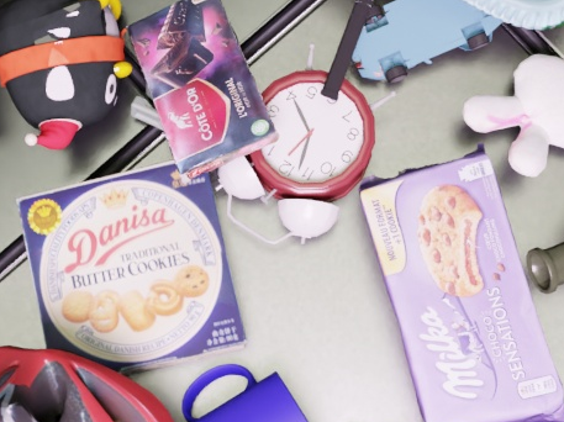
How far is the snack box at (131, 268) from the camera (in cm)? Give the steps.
Edge pixels: (112, 174), (155, 368)
Physical size ≈ 14.5 cm
Size in pixels = √((155 - 112)² + (368 - 174)²) = 199 px
Focal length ≈ 1130 px
Depth = focal length · physical size / size in pixels = 1130 · 14.5 / 199 = 82.3 cm
